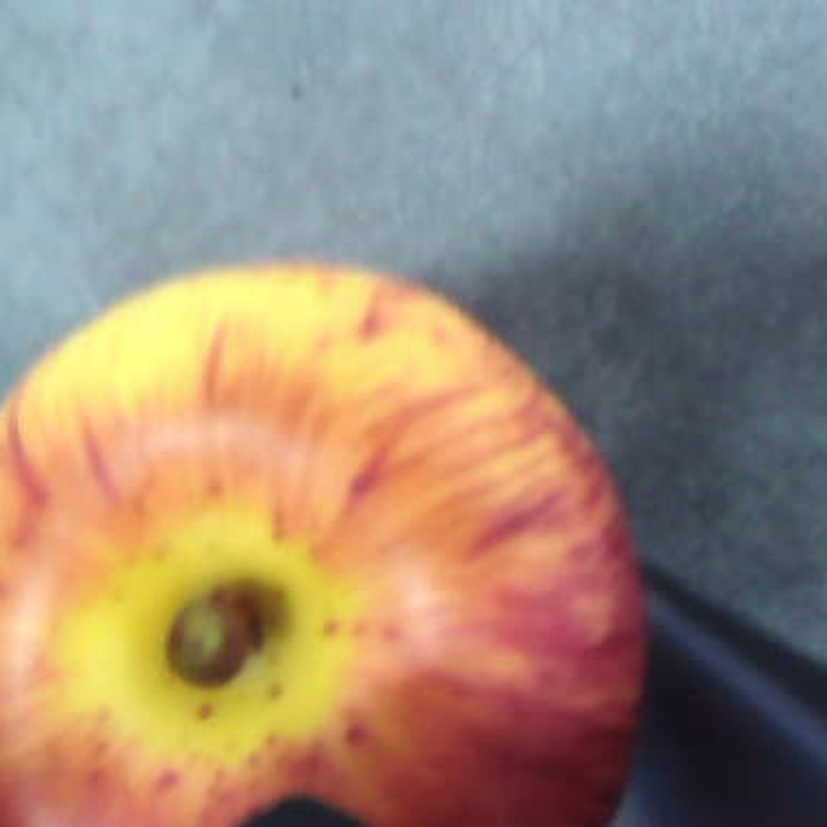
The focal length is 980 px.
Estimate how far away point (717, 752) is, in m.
0.097
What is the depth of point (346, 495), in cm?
7.6
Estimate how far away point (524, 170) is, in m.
0.142
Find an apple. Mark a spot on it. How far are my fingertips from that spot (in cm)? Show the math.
Where the fingertips would meet: pixel (287, 550), depth ≈ 13.4 cm
Apple: pixel (278, 539), depth ≈ 7.6 cm
Forward = object depth − fingertip depth = 7.6 − 13.4 = -5.8 cm
Right of the fingertips ≈ -0.1 cm
Down from the fingertips ≈ -1.2 cm
Straight-line distance = √(forward² + right² + down²) = √((-5.8)² + (-0.1)² + (-1.2)²) = 5.9 cm
